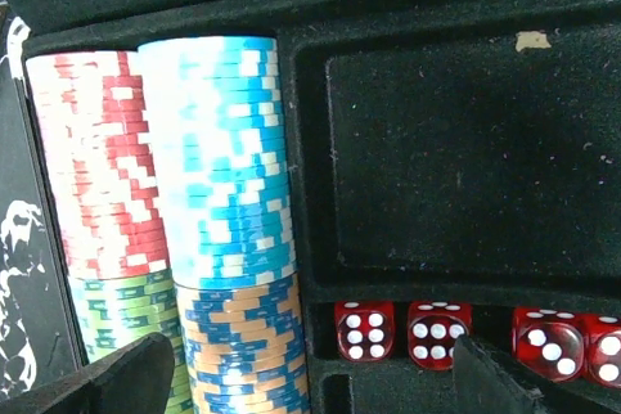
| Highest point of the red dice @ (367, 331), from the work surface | 2.7 cm |
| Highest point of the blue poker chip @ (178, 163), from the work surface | 4.7 cm |
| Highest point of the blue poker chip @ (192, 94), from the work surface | 4.7 cm |
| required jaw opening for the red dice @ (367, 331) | 1.7 cm |
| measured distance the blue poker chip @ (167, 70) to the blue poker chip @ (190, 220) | 4.0 cm |
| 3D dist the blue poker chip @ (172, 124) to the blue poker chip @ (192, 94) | 1.0 cm |
